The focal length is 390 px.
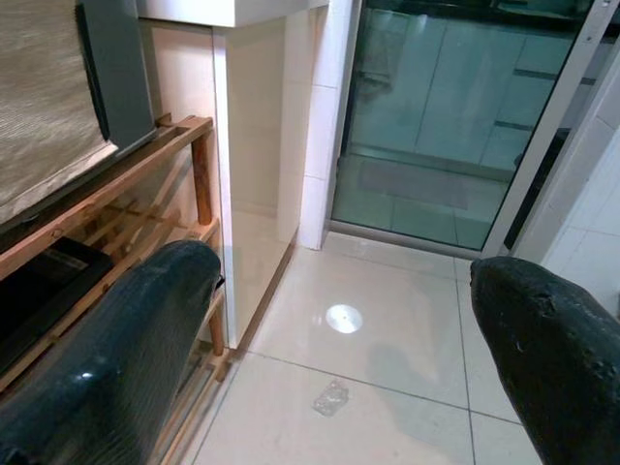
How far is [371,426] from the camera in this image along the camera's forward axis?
84.7 centimetres

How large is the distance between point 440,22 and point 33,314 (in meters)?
1.10

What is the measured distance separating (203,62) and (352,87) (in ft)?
2.44

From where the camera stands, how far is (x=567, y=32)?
3.224 feet

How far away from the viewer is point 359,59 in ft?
3.73

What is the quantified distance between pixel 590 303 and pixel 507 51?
1178 mm

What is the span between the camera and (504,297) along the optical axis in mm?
84

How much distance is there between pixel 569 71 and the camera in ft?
3.28

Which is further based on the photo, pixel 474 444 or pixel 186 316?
pixel 474 444

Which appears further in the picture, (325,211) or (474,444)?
(325,211)

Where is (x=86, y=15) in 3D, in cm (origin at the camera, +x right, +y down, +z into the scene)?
(-20.2, -19.1, 34.8)

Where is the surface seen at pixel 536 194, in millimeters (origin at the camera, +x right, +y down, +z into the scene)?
(680, -103, 1187)

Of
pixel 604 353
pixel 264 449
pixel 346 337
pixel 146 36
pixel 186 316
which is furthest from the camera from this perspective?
pixel 346 337

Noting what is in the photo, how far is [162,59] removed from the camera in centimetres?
52.7

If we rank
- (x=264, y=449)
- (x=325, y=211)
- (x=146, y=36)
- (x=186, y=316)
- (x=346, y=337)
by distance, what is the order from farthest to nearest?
(x=325, y=211) → (x=346, y=337) → (x=264, y=449) → (x=146, y=36) → (x=186, y=316)

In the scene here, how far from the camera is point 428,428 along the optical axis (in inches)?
33.64

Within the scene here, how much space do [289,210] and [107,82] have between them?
69.2 centimetres

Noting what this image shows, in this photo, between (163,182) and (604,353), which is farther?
(163,182)

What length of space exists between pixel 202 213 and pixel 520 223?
103.7 cm

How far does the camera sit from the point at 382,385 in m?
0.92

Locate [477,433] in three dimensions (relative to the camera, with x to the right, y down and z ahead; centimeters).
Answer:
(36.0, 45.0, 85.4)

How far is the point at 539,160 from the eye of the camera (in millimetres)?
1124

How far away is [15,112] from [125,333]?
1.094 ft
